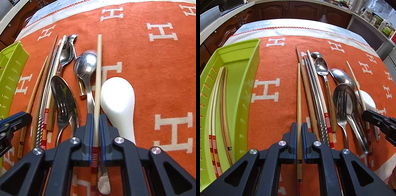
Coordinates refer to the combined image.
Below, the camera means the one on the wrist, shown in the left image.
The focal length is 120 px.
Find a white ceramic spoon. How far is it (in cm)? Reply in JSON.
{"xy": [119, 99], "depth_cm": 12.0}
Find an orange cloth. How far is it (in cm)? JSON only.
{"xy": [173, 60], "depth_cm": 13.0}
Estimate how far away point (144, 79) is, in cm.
13.6
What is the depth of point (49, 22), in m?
0.297
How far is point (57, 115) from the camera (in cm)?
15.5
